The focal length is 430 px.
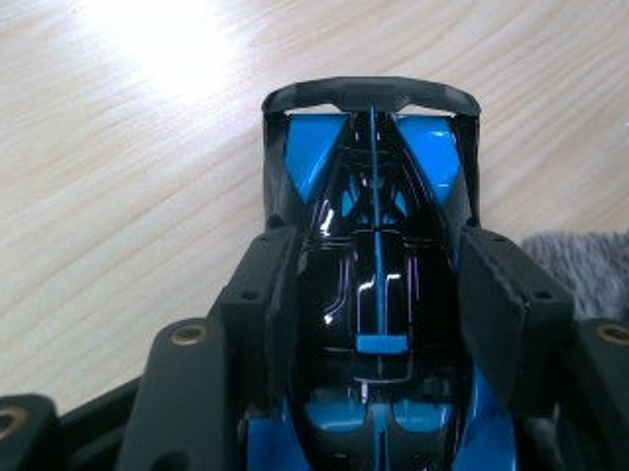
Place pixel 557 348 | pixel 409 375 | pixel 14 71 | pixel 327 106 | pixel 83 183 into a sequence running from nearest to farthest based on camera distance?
pixel 557 348, pixel 409 375, pixel 327 106, pixel 83 183, pixel 14 71

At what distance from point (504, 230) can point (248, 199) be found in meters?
0.092

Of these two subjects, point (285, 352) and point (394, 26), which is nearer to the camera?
point (285, 352)

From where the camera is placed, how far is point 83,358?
0.425 ft

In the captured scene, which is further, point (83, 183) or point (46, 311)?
point (83, 183)

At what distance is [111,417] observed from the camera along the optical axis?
0.065 meters

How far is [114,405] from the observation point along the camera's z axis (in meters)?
0.066

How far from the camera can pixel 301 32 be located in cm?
20.4

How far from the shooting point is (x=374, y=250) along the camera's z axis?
0.306 feet

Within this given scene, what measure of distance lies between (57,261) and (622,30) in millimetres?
270

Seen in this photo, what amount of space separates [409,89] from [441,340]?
0.247 ft

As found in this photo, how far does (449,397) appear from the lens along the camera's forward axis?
84 mm

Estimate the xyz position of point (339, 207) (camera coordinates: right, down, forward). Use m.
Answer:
(0.006, -0.007, 0.102)

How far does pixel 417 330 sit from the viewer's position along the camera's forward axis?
0.088m

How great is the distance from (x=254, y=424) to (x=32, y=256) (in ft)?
0.355

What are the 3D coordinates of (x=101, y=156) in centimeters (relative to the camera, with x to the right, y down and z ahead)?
(-8.2, -3.1, 16.8)

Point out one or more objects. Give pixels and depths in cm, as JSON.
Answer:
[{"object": "tabletop", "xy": [69, 167], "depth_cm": 16.5}]

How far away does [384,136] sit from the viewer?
11.6cm
